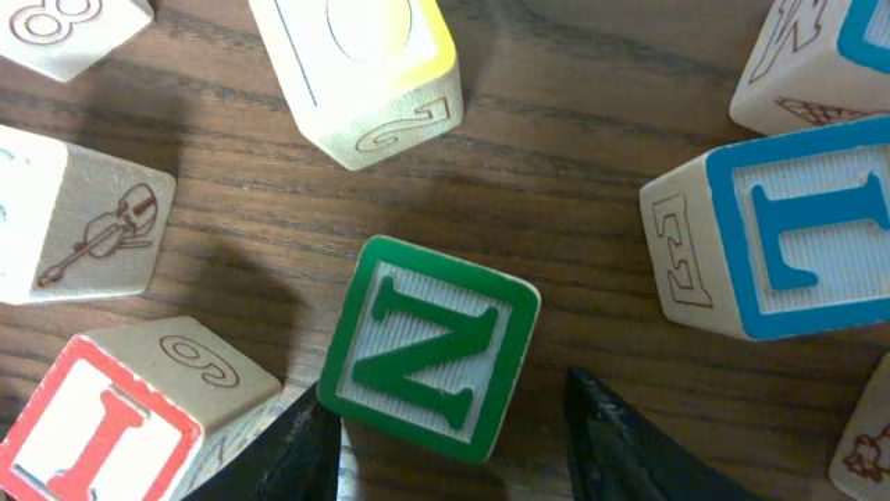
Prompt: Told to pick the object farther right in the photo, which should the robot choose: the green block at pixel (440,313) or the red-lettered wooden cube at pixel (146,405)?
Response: the green block

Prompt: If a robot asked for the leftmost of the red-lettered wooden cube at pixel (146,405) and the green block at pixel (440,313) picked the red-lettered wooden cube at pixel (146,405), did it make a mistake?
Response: no

